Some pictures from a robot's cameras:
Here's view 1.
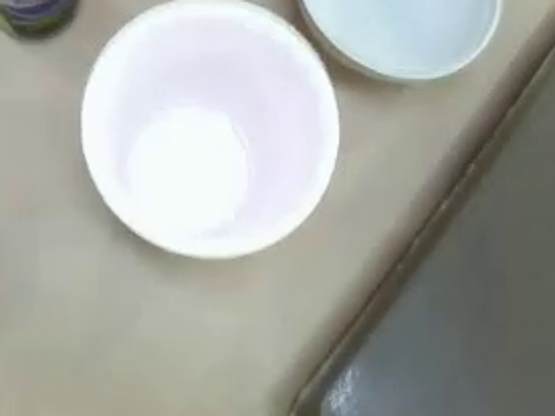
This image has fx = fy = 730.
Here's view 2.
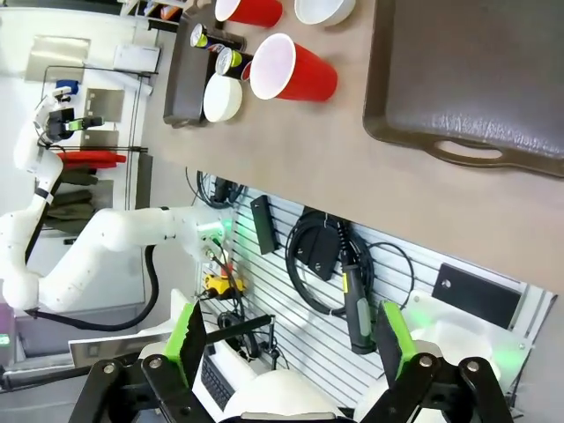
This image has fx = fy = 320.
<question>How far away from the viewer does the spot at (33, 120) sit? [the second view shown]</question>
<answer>Estimated at 25.8 in.</answer>
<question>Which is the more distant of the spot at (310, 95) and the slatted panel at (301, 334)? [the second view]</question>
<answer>the slatted panel at (301, 334)</answer>
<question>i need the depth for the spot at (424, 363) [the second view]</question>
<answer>I'd estimate 3.6 in.</answer>
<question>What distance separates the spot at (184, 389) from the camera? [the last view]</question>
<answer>Close to 3.2 in.</answer>
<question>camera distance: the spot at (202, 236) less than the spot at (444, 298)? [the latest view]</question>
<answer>No.</answer>
